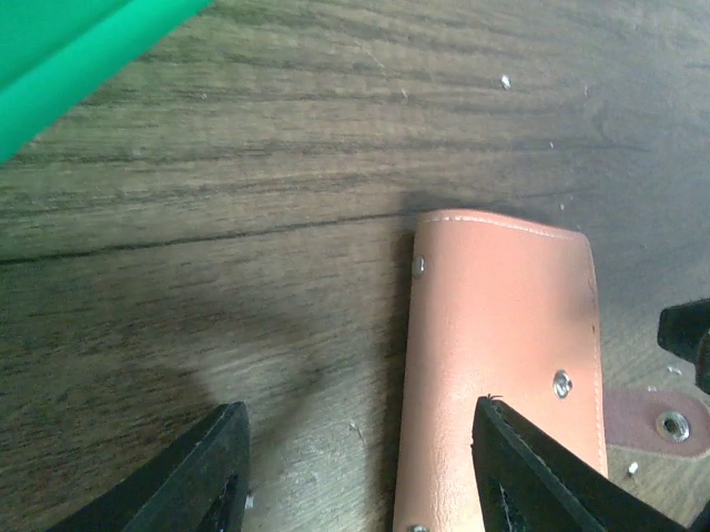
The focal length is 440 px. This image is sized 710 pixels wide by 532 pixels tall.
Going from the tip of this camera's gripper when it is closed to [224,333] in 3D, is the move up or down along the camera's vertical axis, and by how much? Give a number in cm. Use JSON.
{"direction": "up", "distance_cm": 2.0}

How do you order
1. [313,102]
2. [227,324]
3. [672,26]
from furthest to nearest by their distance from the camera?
[672,26] → [313,102] → [227,324]

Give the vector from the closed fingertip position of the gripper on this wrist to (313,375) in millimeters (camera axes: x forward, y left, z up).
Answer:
(20, 13, 7)

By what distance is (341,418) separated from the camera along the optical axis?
0.118 meters

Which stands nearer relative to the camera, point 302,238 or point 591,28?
point 302,238

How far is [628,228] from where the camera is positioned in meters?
0.218

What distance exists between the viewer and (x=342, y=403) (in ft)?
0.391

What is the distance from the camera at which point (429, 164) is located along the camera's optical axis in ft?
0.484

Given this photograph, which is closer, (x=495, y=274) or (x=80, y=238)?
(x=80, y=238)

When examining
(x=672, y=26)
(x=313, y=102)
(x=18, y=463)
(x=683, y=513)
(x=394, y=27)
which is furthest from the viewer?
(x=672, y=26)

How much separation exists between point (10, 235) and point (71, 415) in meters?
0.037

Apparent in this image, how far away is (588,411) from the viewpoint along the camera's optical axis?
14.6 cm

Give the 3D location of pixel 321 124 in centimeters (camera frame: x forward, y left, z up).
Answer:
(12.6, 1.1, 4.2)

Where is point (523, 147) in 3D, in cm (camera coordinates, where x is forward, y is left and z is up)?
(17.7, -6.7, 5.0)

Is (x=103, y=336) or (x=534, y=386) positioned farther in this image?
(x=534, y=386)

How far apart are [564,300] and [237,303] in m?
0.106

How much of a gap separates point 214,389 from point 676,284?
0.254 meters

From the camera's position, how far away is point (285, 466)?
0.108 meters

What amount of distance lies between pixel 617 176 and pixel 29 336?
244mm

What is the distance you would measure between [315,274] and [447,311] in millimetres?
38

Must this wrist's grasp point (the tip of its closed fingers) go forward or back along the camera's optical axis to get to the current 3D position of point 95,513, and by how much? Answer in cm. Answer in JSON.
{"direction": "back", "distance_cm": 4.1}

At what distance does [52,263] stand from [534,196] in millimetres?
164

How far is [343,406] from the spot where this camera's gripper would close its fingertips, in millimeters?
25

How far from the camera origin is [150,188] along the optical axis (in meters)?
0.099

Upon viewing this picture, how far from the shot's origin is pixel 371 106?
0.447ft

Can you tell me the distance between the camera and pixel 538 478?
0.213 feet

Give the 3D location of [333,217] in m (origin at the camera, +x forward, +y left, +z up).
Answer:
(0.124, 0.007, 0.015)
